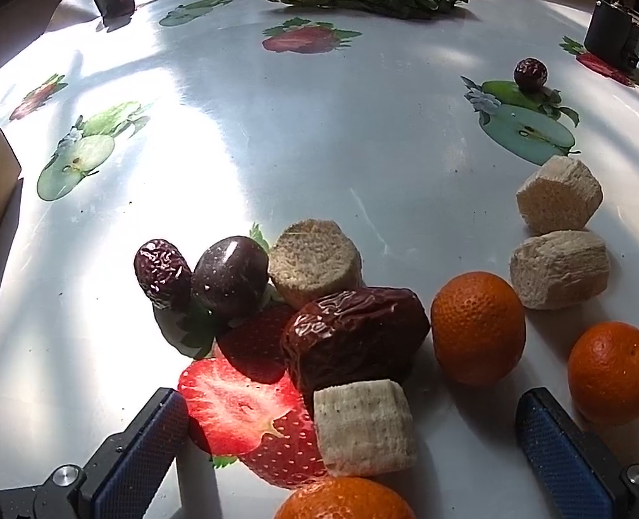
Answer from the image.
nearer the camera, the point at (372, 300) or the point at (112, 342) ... the point at (372, 300)
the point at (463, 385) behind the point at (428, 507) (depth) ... 20 millimetres
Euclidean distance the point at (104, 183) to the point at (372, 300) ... 159 millimetres
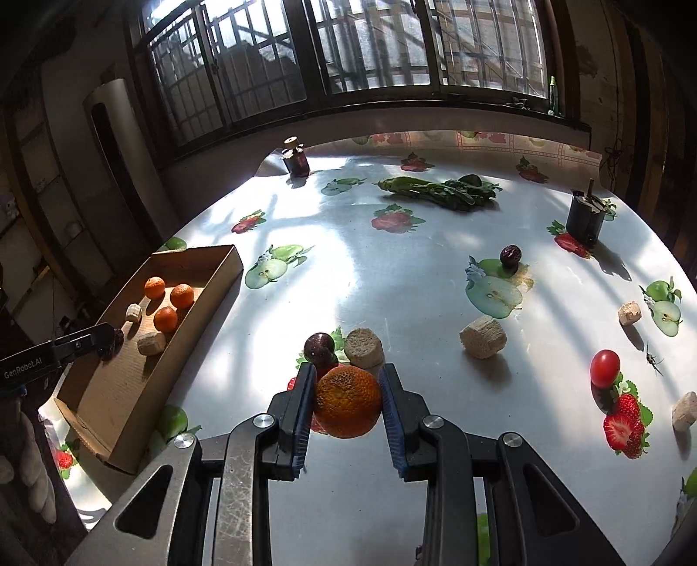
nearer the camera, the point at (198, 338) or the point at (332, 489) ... the point at (332, 489)
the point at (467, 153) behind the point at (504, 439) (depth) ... 422 millimetres
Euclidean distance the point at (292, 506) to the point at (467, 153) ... 656 millimetres
